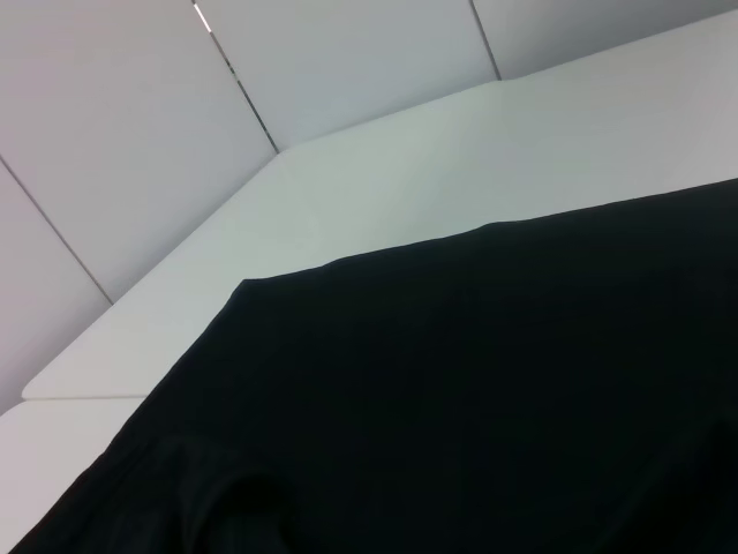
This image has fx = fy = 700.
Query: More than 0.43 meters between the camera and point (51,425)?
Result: Yes.
